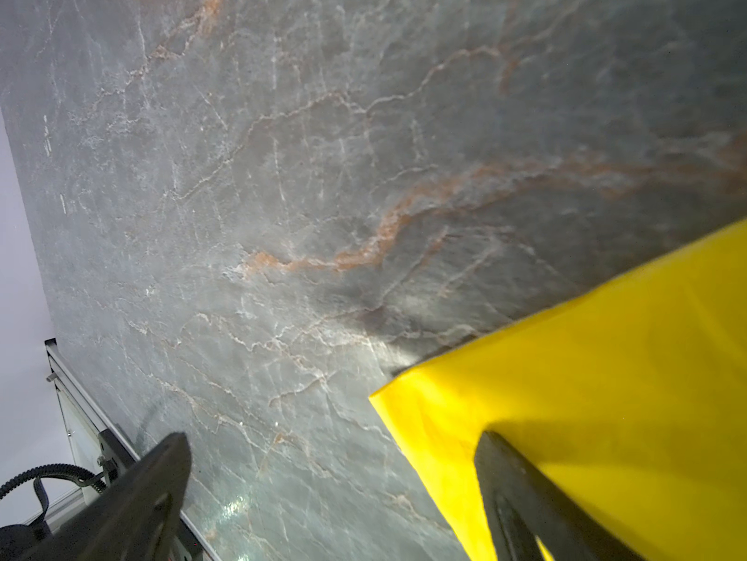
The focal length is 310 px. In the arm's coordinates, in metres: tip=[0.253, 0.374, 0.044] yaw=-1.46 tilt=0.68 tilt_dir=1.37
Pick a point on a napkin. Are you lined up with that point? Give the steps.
Napkin: pixel (606, 388)
Where the gripper would land if it went straight down: (373, 400)
Gap right in the picture ≈ 0.060 m
Gap up in the picture ≈ 0.030 m
Picture right, in the arm's axes = (cos(yaw), sin(yaw)) = (cos(-1.46), sin(-1.46)) = (0.111, -0.994)
Picture up, in the arm's axes = (-sin(yaw), cos(yaw)) = (0.994, 0.111)
Move = gap right * picture right + gap up * picture up = 0.060 * (0.111, -0.994) + 0.030 * (0.994, 0.111) = (0.036, -0.056) m
Target = tip + move = (0.253, 0.374) + (0.036, -0.056) = (0.289, 0.318) m
Length of the move = sqrt(0.036^2 + (-0.056)^2) = 0.067 m
Lined up (within 0.02 m)? 0.067 >= 0.02, so no
